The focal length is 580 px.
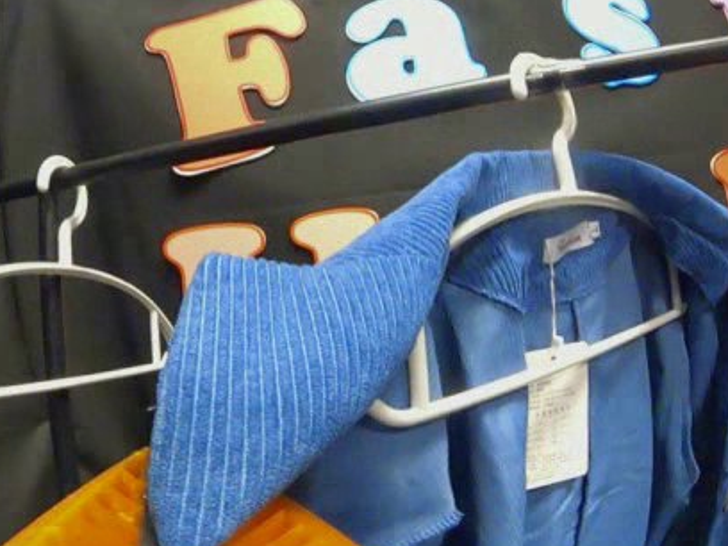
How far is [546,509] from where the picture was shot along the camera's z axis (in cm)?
31.7

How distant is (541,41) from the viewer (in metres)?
0.953

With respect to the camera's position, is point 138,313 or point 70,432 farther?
point 138,313

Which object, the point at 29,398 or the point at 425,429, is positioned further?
the point at 29,398

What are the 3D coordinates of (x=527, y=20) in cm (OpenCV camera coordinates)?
(34.3, -50.8, 96.0)

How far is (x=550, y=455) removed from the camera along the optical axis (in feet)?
1.039

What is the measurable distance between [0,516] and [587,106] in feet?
4.140

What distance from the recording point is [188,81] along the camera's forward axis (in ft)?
2.994

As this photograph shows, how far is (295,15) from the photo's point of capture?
3.098 feet

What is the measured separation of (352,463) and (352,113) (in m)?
0.234

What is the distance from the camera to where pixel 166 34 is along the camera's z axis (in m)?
0.924

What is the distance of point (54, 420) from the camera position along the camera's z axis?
0.377m

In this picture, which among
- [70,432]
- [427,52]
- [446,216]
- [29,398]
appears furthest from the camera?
[427,52]

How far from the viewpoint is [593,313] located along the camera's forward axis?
0.343m

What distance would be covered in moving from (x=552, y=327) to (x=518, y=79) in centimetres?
16.2

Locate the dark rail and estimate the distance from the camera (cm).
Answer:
(466, 91), 33.7 cm

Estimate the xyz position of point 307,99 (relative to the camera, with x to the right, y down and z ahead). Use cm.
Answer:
(-8.5, -33.0, 92.0)

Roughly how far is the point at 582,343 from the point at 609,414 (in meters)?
0.068

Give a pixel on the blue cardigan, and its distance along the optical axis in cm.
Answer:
(607,436), 34.5 cm
